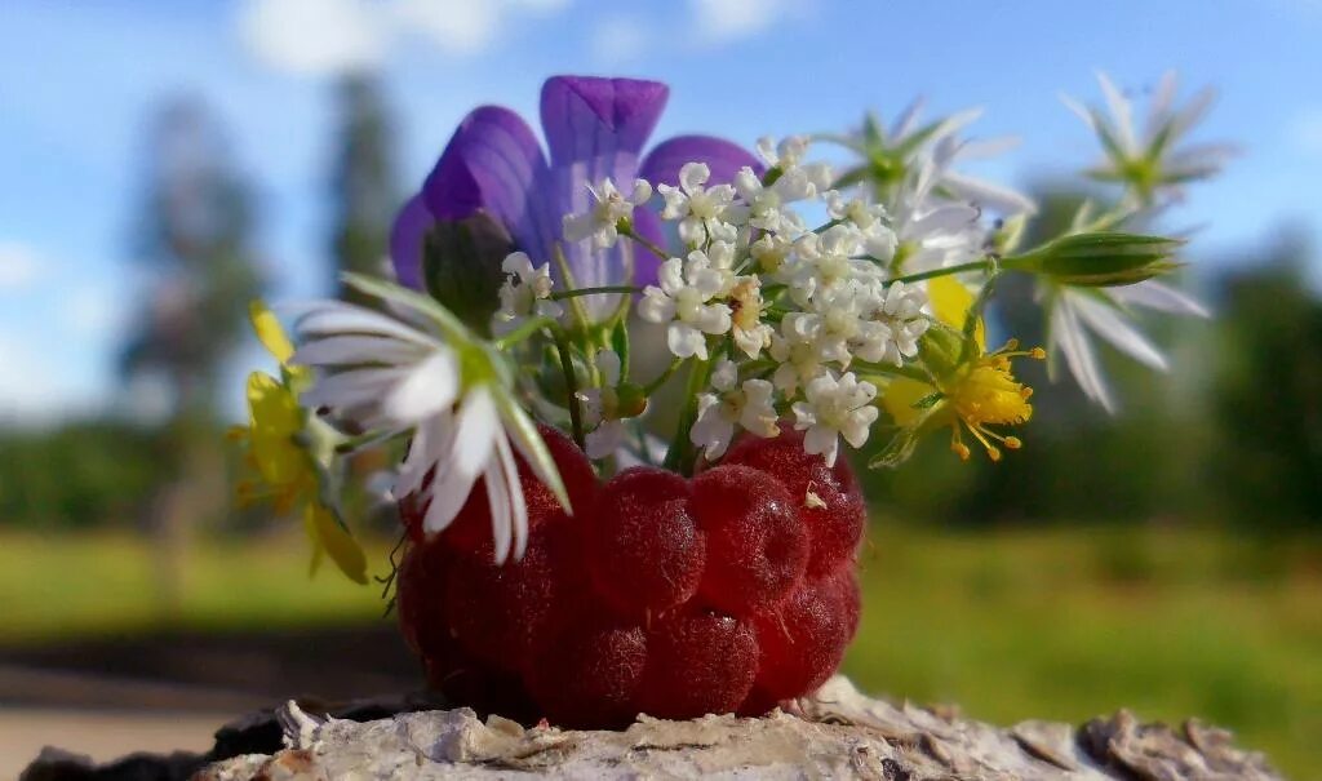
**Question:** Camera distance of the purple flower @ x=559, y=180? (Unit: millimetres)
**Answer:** 77 millimetres.

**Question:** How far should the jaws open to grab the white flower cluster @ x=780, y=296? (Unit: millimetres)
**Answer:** 11 millimetres.

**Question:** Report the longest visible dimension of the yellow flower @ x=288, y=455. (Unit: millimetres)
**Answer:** 11 millimetres.

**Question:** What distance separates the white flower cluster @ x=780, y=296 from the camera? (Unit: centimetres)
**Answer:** 7.0 centimetres.

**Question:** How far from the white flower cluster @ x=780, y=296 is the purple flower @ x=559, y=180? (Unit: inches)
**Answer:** 0.5 inches.

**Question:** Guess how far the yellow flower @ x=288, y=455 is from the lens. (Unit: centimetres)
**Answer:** 7.6 centimetres.

